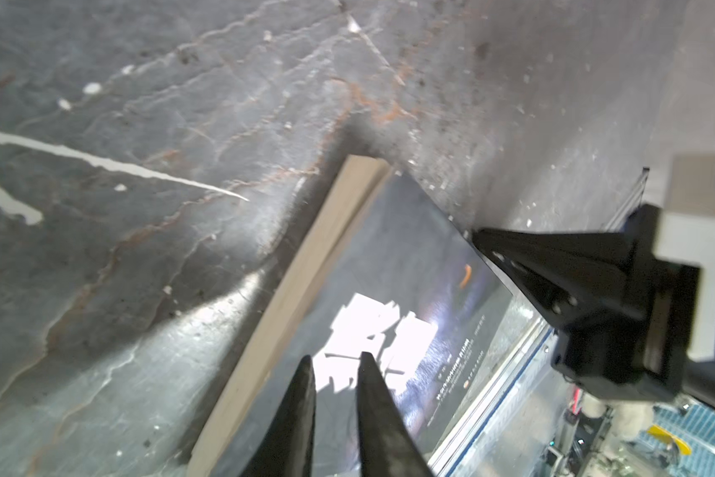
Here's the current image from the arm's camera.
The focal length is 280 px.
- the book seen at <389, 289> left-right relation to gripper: right
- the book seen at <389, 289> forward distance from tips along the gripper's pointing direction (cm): 6.1
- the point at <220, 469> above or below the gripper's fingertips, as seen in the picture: below
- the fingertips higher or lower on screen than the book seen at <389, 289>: lower
